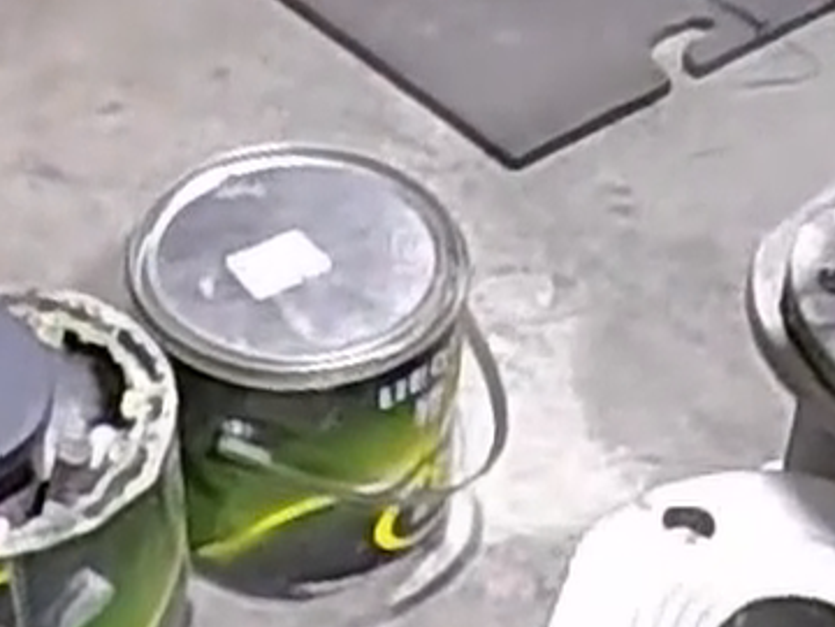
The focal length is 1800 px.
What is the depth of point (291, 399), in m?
0.79
